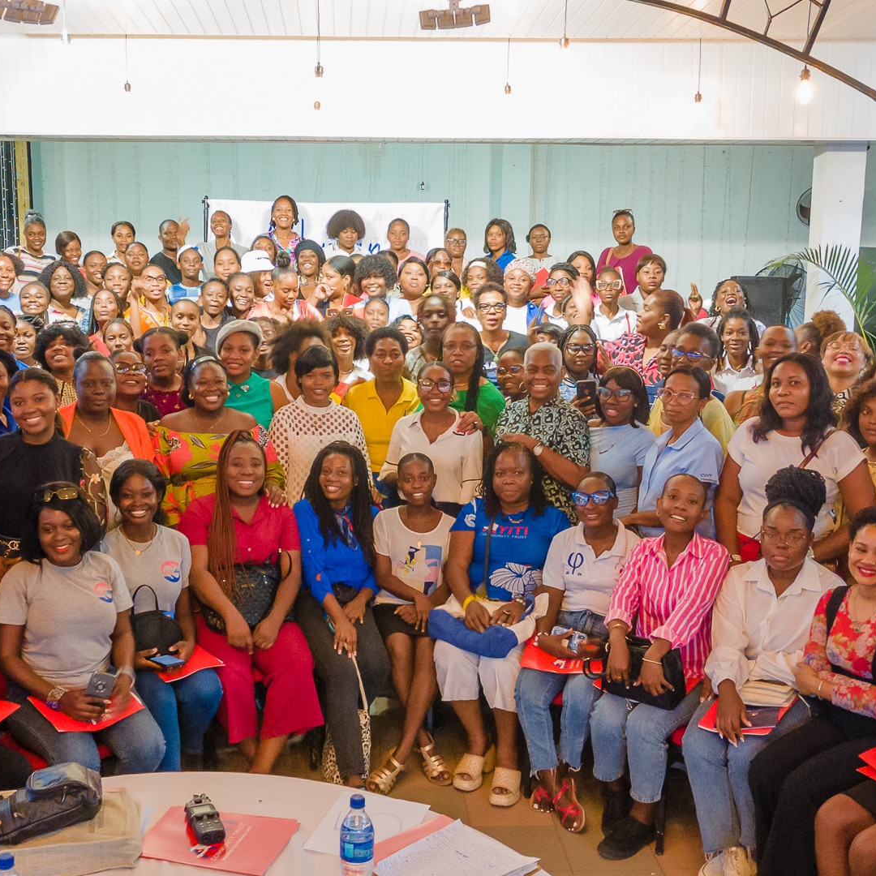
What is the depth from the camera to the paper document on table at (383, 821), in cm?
251.8
